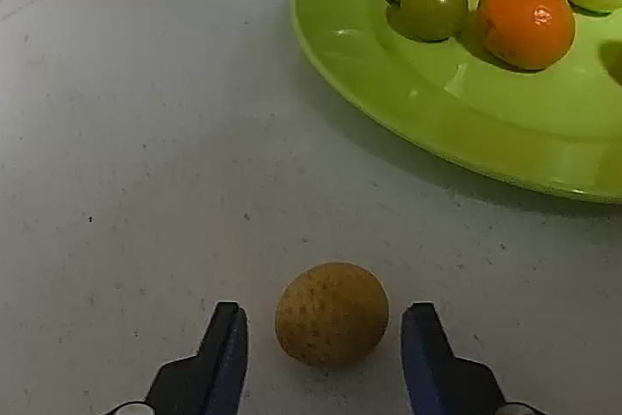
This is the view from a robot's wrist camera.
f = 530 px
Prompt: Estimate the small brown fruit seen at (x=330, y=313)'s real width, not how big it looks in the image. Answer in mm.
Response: Around 26 millimetres

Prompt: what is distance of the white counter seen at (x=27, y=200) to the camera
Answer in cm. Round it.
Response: Around 17 centimetres

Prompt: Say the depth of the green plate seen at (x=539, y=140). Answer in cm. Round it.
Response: Around 17 centimetres

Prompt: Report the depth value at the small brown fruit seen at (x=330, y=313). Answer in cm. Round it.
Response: Around 12 centimetres

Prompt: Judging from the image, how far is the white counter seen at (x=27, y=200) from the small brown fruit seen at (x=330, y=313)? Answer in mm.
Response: Around 124 millimetres

